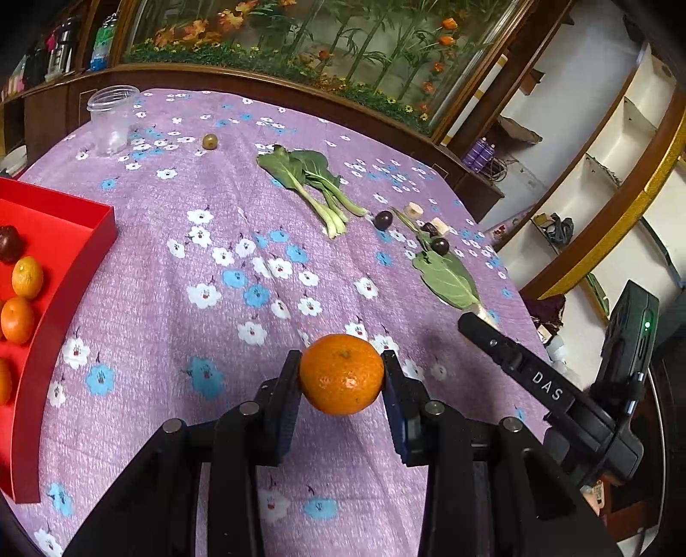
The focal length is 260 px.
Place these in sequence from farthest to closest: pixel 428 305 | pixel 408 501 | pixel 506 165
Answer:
pixel 506 165, pixel 428 305, pixel 408 501

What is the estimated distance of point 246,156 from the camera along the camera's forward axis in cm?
31.9

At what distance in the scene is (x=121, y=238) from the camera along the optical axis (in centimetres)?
17.0

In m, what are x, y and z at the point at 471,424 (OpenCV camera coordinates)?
(0.042, 0.044, 0.069)

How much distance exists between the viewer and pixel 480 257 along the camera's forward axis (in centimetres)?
45.1

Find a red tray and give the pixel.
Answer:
(69,274)

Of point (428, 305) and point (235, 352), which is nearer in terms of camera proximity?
point (235, 352)

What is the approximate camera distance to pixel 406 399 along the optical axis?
0.271 feet

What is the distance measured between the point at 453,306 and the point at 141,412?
13.27 inches

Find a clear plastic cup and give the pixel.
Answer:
(113, 120)

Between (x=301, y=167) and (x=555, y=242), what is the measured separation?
1328 mm

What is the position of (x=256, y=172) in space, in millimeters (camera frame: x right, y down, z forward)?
(-108, -147, 299)

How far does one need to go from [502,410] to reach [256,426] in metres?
0.289

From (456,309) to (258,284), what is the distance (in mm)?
243

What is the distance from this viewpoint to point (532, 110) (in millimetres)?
1152

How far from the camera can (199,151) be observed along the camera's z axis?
0.945ft

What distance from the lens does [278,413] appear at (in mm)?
77

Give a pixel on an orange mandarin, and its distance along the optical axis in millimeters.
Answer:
(341,375), 96 millimeters

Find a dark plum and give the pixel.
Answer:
(10,243)

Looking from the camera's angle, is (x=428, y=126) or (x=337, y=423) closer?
(x=337, y=423)

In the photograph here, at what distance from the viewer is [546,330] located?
103.7 cm
